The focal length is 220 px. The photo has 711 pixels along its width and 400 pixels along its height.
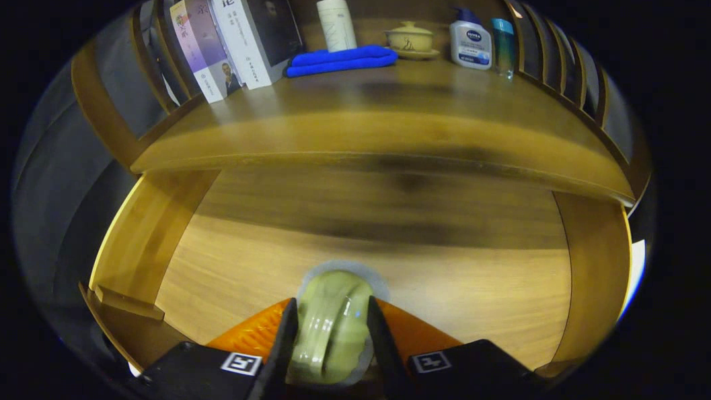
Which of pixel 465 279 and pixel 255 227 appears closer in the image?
pixel 465 279

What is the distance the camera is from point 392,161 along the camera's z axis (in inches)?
4.17

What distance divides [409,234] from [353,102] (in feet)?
0.445

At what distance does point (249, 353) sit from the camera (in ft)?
0.203

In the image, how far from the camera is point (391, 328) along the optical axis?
90 mm

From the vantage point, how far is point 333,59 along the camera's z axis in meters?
0.211

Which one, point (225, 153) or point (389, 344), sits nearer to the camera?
point (389, 344)

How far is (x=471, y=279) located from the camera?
159 millimetres

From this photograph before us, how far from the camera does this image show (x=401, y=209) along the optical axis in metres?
0.212

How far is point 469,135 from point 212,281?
0.897 feet

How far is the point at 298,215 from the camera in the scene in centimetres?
22.2

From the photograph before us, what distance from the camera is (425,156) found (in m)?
0.101

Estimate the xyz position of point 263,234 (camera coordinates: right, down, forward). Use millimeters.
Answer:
(-97, 41, 215)

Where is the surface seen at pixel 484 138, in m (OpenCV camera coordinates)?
(0.076, -0.042, 0.108)

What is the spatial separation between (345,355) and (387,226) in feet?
0.433

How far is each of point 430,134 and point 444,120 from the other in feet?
0.076

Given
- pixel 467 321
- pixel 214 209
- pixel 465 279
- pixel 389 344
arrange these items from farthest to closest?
pixel 214 209
pixel 465 279
pixel 467 321
pixel 389 344

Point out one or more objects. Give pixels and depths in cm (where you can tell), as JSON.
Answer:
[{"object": "bench", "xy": [370, 118], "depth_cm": 12.9}, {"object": "slim teal bottle", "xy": [503, 46]}, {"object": "green knob", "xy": [333, 327], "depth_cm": 10.9}, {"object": "white-and-blue bottle", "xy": [471, 41]}]
